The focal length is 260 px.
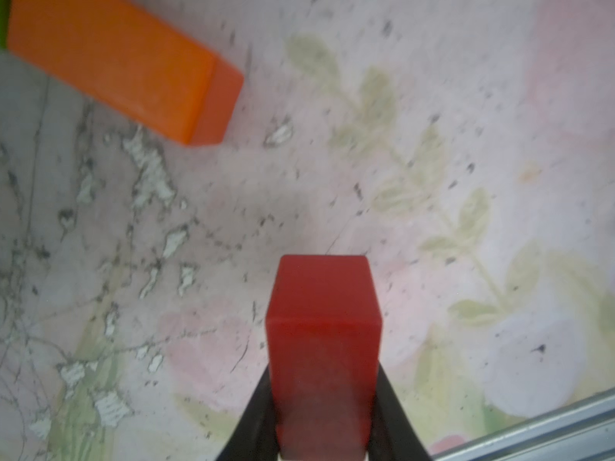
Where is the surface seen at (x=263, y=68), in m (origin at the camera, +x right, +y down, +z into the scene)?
(-0.018, -0.062, 0.105)

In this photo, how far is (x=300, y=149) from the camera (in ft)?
0.37

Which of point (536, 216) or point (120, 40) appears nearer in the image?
point (120, 40)

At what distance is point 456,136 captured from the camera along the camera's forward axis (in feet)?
0.35

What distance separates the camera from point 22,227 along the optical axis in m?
0.14

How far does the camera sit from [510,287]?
125 mm

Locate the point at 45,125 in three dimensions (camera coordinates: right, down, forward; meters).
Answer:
(-0.114, -0.043, 0.120)

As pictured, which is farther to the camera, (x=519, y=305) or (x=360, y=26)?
(x=519, y=305)

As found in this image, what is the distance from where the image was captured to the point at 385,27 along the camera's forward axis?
97 millimetres

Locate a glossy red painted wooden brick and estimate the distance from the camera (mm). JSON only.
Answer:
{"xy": [323, 319], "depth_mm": 62}

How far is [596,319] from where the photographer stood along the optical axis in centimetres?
12.7

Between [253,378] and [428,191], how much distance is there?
0.14 meters

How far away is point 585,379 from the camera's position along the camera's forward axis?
13.8 centimetres

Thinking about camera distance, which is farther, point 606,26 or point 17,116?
point 17,116

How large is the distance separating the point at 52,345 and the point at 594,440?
0.32 m

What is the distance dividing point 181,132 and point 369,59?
76 millimetres

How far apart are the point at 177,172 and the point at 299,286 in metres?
0.08

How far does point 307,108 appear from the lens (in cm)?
10.8
